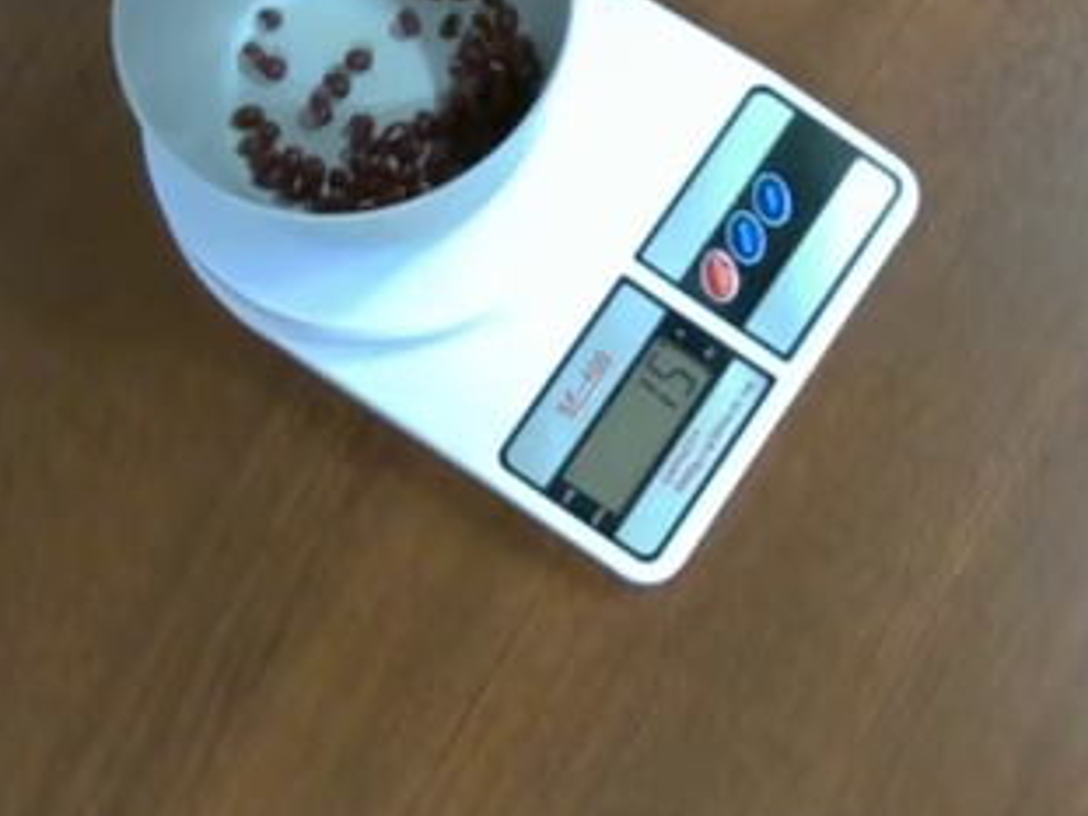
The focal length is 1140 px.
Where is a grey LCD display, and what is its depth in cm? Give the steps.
Location: (659, 393)
Endpoints: (591, 495), (686, 356)
Span in pixels = sqrt((686 - 591)^2 + (495 - 356)^2) = 168 px
Actual span: about 5.0 cm
Distance from the camera = focal length * actual span / span in pixels = 1140 * 5.0 / 168 = 33.9 cm
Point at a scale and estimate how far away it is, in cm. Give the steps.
Location: (589, 337)
Endpoints: (375, 412), (649, 1)
Span in pixels = sqrt((649 - 375)^2 + (412 - 1)^2) = 494 px
Actual span: about 15.3 cm
Distance from the camera = focal length * actual span / span in pixels = 1140 * 15.3 / 494 = 35.3 cm
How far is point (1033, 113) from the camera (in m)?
0.363
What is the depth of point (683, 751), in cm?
33.7
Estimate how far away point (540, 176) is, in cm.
32.6
